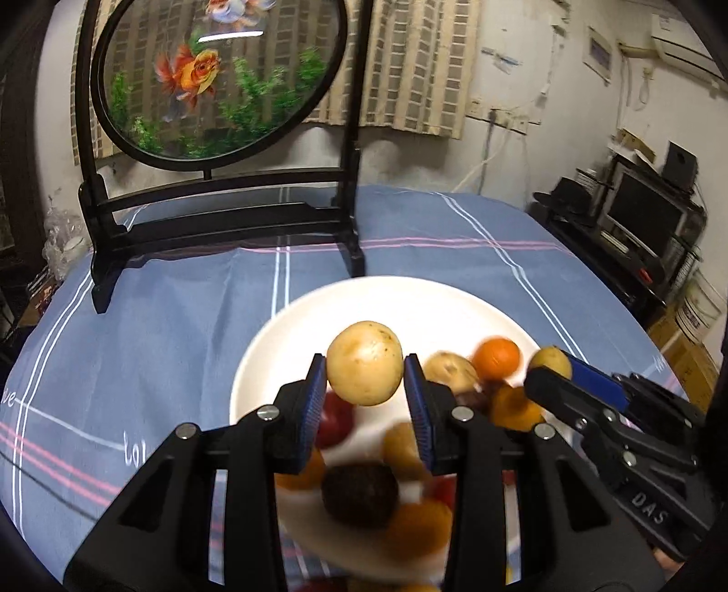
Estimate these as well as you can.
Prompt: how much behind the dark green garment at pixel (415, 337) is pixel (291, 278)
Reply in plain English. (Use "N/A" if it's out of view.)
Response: N/A

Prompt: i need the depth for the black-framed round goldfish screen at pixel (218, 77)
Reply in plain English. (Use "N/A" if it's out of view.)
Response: Looks like 8.0in.

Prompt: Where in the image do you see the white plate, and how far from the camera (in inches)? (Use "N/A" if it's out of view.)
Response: (400, 309), 10.5in

